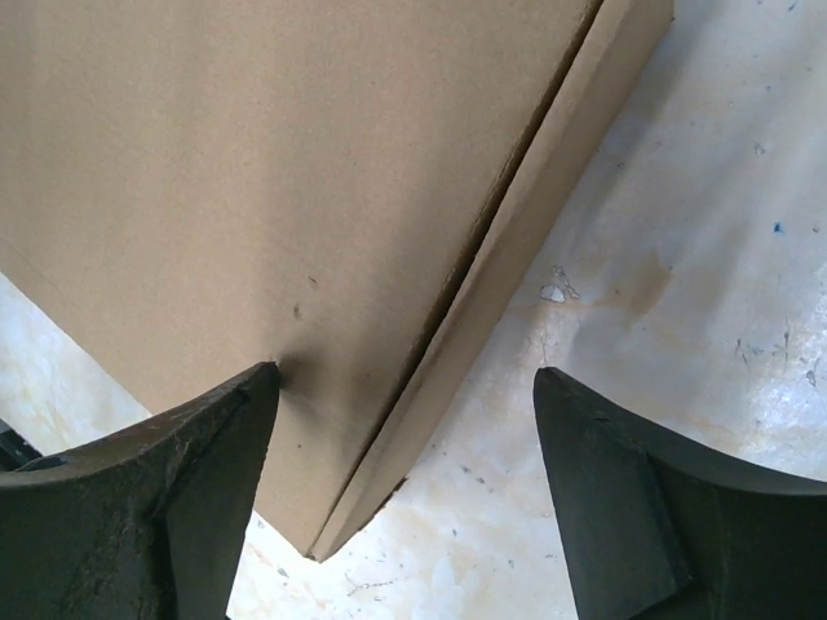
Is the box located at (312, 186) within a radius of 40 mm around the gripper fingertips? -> no
